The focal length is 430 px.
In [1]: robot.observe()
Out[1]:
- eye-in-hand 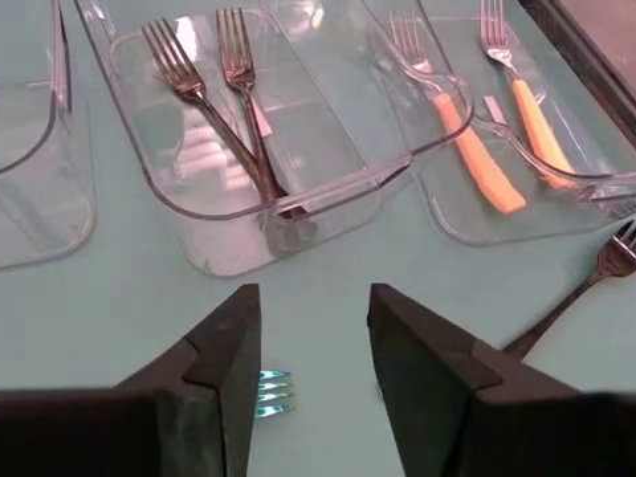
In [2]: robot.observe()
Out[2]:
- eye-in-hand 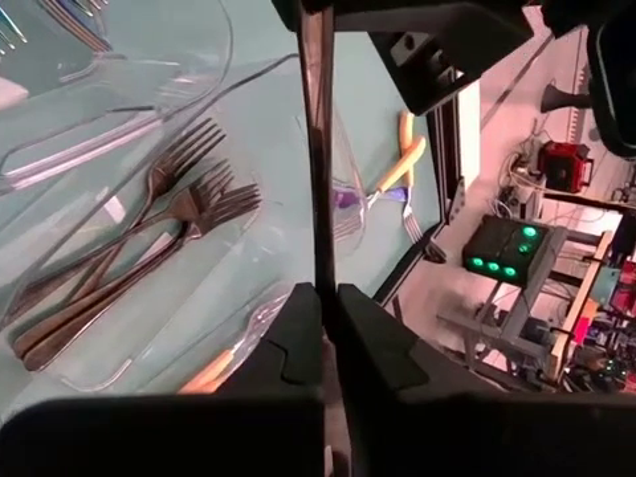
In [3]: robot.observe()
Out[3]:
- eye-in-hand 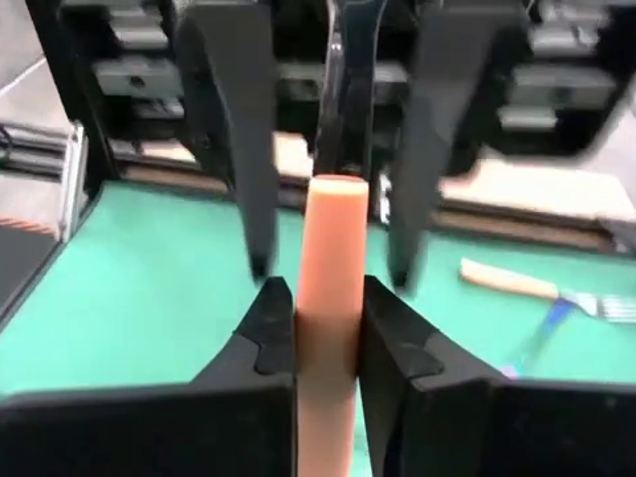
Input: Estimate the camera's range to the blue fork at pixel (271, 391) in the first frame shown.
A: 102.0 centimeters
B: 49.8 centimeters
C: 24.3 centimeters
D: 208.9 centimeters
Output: C
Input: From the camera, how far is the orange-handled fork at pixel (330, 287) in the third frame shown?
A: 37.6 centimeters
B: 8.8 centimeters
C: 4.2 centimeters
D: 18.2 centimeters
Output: B
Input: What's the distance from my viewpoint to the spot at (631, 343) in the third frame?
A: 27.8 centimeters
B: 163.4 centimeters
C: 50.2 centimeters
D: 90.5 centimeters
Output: C
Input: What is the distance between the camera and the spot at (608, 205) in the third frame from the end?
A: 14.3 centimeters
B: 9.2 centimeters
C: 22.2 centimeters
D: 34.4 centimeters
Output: D
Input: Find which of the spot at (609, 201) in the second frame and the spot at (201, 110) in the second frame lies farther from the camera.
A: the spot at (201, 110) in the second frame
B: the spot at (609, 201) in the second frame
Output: B
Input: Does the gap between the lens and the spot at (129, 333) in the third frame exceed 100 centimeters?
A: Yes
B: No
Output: B
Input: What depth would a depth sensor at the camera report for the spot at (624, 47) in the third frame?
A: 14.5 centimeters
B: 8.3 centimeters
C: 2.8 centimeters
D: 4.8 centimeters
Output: A
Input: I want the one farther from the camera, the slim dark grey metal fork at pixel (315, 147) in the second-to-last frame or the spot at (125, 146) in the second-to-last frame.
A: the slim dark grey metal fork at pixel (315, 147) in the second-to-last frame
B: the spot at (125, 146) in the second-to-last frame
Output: B
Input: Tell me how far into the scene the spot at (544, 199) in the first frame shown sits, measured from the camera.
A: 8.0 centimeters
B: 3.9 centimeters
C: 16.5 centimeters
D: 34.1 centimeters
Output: D
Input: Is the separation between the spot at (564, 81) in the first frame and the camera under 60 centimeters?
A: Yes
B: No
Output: A
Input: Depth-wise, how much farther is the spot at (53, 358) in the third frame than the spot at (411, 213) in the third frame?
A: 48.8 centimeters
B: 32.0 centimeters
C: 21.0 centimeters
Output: B
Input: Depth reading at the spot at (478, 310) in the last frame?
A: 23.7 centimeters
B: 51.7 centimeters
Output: B
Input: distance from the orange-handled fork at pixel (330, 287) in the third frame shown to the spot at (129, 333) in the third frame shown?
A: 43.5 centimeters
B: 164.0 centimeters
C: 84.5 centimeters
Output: A
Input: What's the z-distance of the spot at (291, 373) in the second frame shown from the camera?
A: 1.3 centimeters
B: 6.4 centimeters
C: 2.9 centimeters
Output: B
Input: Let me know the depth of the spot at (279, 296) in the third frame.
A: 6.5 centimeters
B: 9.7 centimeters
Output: B
